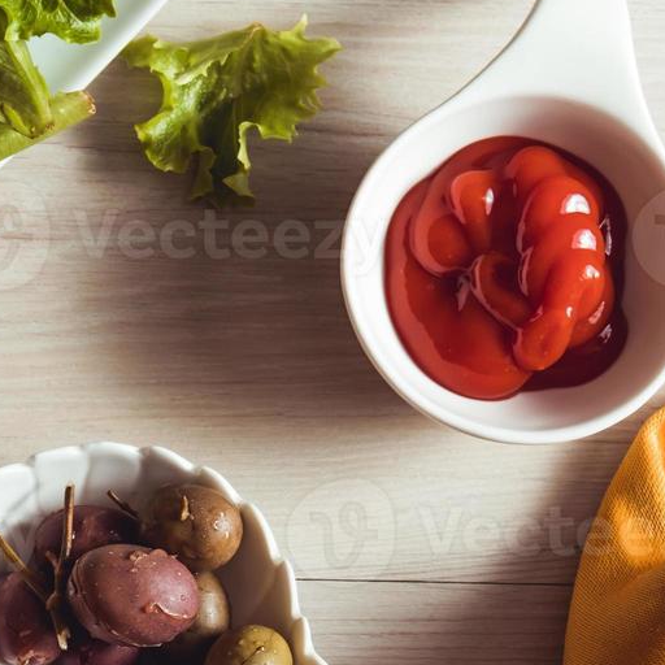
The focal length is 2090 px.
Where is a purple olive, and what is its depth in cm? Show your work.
Pixel: (133, 595)
Endpoints: (68, 583), (196, 605)
Size in pixels = √((196 − 68)² + (605 − 583)²) = 130 px
True size ≈ 2.8 cm
Distance = focal length × true size / size in pixels = 2090 × 2.8 / 130 = 45.0 cm
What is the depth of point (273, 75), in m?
0.479
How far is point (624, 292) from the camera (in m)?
0.474
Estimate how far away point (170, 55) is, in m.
0.478
